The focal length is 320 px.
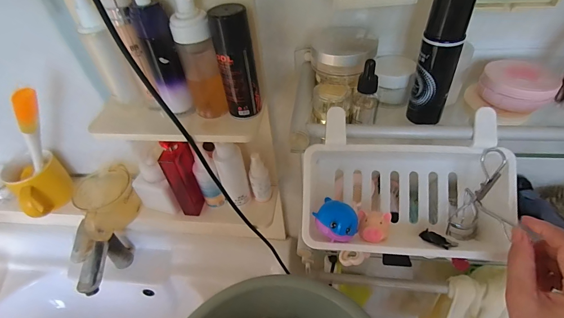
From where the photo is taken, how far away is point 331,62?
36.4cm

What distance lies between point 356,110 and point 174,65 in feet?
0.760

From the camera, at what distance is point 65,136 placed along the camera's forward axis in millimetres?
579

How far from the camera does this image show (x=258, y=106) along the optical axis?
42.9 cm

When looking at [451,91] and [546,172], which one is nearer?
[451,91]

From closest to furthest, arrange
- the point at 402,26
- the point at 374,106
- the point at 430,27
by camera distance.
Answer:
the point at 430,27 → the point at 374,106 → the point at 402,26

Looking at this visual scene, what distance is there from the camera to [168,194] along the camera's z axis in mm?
544

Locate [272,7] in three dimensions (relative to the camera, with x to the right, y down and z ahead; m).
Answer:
(-0.011, -0.184, 0.388)

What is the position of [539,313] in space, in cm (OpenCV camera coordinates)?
(19.7, 11.8, 24.4)

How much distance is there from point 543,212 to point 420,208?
0.825 feet

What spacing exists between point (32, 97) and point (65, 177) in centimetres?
25.5

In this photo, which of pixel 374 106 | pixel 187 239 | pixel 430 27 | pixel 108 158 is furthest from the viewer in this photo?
pixel 187 239

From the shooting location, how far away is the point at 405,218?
366 millimetres

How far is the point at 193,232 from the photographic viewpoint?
31.54 inches

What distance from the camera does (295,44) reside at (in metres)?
0.418

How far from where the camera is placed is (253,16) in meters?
0.394

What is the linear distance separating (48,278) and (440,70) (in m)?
0.939

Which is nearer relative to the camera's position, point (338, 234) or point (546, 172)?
point (338, 234)

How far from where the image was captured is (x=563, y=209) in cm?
50.5

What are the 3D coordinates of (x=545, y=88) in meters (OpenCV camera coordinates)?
(0.269, -0.072, 0.327)

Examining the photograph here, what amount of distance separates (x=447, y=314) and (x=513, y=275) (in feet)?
1.239

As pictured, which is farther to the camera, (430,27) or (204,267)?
(204,267)

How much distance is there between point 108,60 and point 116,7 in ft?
0.261
